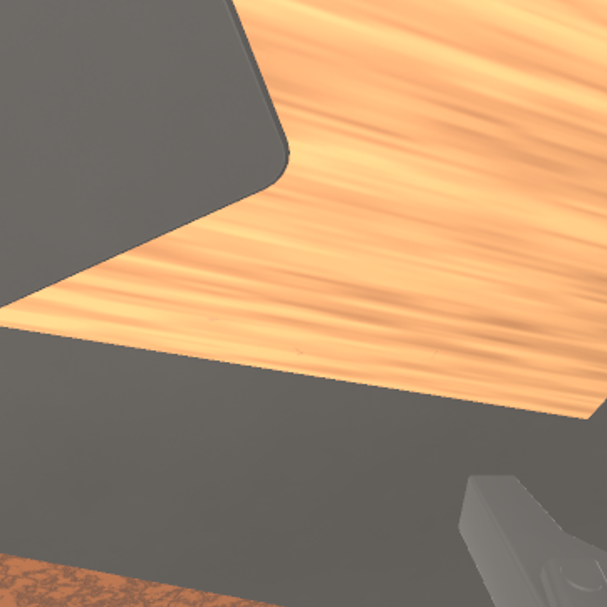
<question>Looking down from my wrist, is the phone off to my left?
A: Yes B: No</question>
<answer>A</answer>
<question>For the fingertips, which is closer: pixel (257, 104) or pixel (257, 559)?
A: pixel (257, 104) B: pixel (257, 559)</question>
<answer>A</answer>
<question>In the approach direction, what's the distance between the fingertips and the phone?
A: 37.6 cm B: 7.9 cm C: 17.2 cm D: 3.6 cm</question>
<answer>B</answer>
